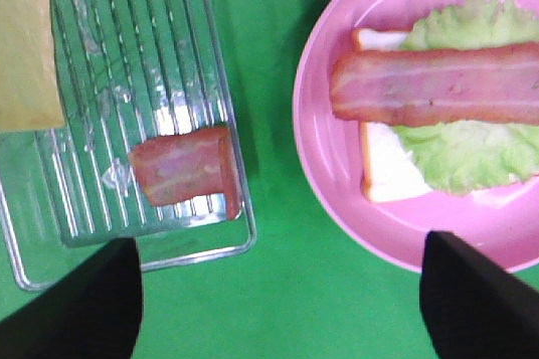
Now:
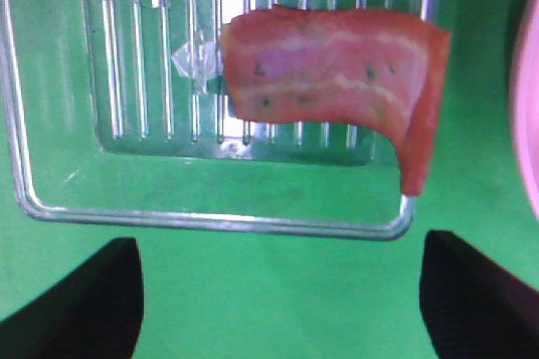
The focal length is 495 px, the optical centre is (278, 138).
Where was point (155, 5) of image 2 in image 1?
[86, 150]
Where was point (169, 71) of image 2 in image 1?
[101, 187]
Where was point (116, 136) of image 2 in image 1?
[73, 236]
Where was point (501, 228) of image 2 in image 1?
[335, 240]
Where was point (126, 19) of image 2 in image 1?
[69, 162]
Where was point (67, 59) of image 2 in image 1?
[35, 195]
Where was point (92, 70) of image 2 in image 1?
[52, 198]
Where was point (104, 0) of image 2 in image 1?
[53, 154]
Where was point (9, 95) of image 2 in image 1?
[4, 221]
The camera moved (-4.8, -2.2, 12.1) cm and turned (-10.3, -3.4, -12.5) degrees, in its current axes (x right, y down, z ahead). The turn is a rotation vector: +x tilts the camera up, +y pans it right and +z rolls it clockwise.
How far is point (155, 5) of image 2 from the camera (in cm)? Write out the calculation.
Match in image 1: (86, 150)
Lens distortion: small
With the camera's turn undone = (86, 150) rotated by (10.3, 3.4, 12.5) degrees = (127, 23)
Disparity in x = 127 - 155 = -28 px
Pixels from centre = 127 - 278 = -151 px
Depth = (focal length * move right - pixels from centre * move ahead) / disparity = (495 * (-4.8) - (-151) * 12.1) / (-28) = (-2376 - (-1827.1)) / (-28) = -548.9 / (-28) = 19.6 cm
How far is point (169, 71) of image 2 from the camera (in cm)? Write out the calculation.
Match in image 1: (101, 187)
Lens distortion: small
With the camera's turn undone = (101, 187) rotated by (10.3, 3.4, 12.5) degrees = (136, 63)
Disparity in x = 136 - 169 = -33 px
Pixels from centre = 136 - 278 = -142 px
Depth = (focal length * move right - pixels from centre * move ahead) / disparity = (495 * (-4.8) - (-142) * 12.1) / (-33) = (-2376 - (-1718.2)) / (-33) = -657.8 / (-33) = 19.9 cm
